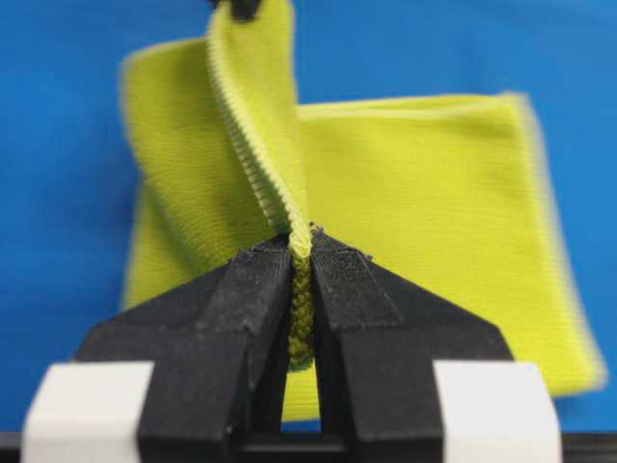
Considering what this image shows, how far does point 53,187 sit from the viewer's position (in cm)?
22.1

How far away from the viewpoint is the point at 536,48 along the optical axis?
0.811 feet

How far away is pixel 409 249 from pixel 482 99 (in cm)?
6.8

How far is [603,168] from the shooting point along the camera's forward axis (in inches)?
8.95

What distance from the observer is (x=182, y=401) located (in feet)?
0.221

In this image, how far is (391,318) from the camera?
0.085 m

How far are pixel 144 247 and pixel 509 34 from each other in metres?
0.168

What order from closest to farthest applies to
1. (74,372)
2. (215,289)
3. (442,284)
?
(74,372), (215,289), (442,284)

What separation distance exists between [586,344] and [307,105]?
12.8cm

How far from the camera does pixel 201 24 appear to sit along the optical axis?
0.816 feet

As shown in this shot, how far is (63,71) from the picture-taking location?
24.0 cm

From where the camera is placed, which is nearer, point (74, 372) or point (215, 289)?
point (74, 372)

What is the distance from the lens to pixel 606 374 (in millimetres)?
199

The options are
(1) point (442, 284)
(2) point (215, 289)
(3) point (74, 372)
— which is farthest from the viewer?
(1) point (442, 284)

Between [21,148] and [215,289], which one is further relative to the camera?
[21,148]

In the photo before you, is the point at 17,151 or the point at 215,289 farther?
the point at 17,151

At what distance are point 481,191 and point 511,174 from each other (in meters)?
0.014

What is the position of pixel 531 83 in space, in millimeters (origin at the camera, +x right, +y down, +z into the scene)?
(92, -57, 241)

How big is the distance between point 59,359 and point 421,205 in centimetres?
13.1

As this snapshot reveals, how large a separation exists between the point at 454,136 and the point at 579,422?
10.5cm

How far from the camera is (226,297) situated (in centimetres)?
9.6

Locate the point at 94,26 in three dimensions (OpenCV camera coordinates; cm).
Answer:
(-8.2, -8.2, 24.9)

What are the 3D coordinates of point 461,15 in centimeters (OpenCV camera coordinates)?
(6.8, -8.8, 25.3)
